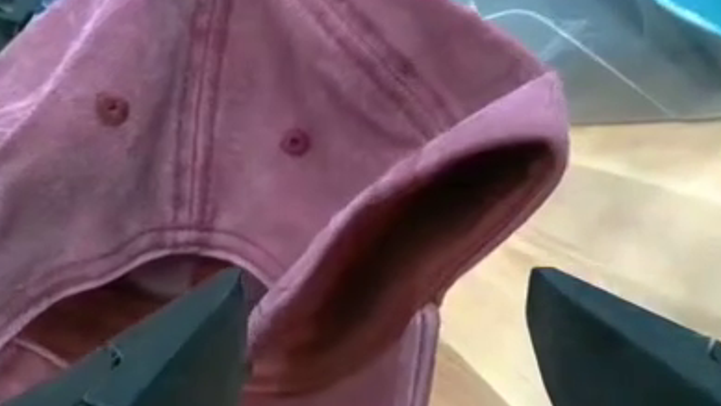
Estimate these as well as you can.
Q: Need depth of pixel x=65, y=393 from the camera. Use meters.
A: 0.060
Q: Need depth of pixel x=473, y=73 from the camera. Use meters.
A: 0.157
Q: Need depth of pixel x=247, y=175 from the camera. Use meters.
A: 0.158
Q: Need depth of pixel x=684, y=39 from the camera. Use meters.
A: 0.265
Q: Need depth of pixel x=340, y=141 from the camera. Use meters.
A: 0.160
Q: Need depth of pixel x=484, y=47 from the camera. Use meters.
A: 0.156
